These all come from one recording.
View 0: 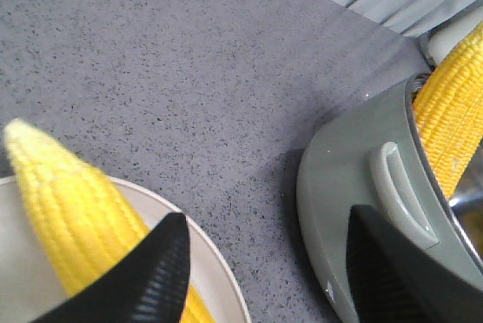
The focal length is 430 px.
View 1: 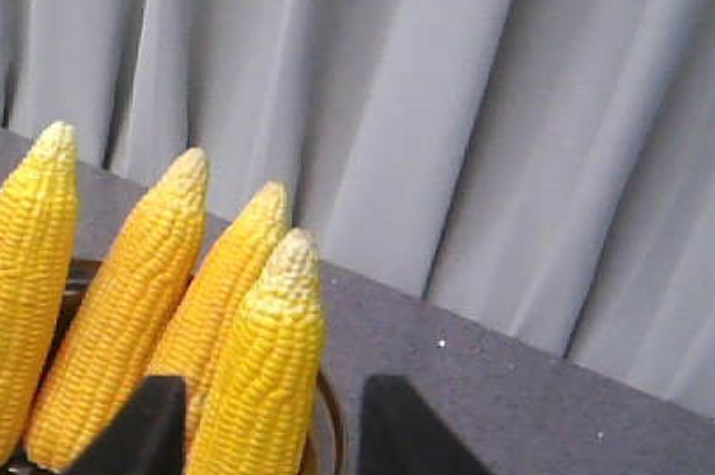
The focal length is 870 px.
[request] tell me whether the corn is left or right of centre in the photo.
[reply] left
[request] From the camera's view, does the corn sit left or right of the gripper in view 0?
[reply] right
